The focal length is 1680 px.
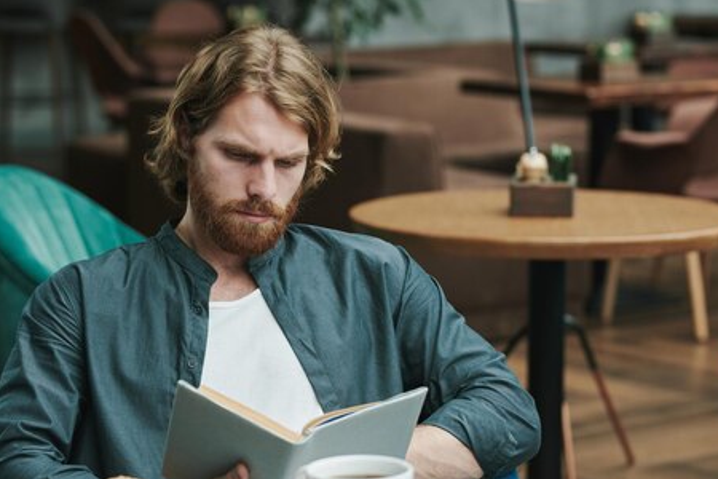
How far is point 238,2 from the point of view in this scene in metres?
11.4

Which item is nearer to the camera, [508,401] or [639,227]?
[508,401]

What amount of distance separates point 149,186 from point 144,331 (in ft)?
13.3

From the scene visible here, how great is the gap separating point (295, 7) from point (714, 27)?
2939 millimetres

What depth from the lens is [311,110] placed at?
79.9 inches

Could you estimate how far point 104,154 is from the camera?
6.73 m

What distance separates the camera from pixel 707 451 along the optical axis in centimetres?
424

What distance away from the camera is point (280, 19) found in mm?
10300

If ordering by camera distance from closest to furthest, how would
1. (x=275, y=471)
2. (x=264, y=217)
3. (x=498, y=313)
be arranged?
(x=275, y=471) < (x=264, y=217) < (x=498, y=313)

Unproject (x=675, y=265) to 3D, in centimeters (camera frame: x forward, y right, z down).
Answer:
(705, 133, 11)

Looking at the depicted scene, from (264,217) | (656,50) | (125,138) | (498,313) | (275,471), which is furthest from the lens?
(656,50)

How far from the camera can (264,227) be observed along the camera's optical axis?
1997 millimetres

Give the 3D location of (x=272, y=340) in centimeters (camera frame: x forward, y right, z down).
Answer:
(204, -11, 12)

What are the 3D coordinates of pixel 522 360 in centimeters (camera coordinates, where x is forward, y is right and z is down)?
(522, 51, 38)

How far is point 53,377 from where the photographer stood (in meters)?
1.93

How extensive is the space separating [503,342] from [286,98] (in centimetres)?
351

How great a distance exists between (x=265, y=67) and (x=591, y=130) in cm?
450

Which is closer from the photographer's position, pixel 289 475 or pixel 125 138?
pixel 289 475

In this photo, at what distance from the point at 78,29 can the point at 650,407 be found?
4866mm

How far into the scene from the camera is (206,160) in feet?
6.62

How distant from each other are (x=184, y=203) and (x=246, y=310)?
0.24m

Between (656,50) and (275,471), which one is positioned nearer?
(275,471)

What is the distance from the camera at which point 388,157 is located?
503 centimetres
